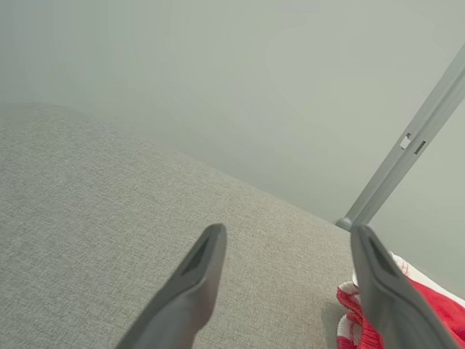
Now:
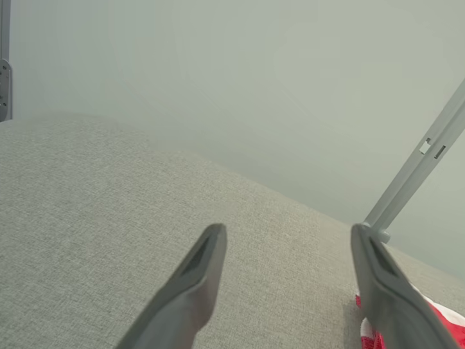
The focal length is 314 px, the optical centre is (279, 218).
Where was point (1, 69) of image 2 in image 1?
out of view
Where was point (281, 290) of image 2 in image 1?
[254, 289]
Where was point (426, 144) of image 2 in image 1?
[406, 139]
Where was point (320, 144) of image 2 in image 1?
[300, 138]
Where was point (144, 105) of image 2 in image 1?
[118, 96]
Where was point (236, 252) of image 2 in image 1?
hidden
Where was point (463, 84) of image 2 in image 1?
[442, 79]
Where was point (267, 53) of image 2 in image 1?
[245, 44]
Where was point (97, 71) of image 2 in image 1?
[66, 60]
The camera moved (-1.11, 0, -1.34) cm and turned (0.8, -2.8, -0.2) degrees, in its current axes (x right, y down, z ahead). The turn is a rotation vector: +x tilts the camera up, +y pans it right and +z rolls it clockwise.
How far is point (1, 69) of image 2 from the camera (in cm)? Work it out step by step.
Same point in image 1: out of view, so can't triangulate
Depth by eye ~ 66.1 cm
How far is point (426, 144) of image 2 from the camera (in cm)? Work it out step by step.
Same point in image 1: (406, 139)
Lens distortion: small
With the camera's turn undone = (406, 139) rotated by (-0.8, 2.8, 0.2) degrees = (424, 142)
Parallax in x = 424 - 426 = -2 px, too small to triangulate
Depth by eye ~ 70.6 cm
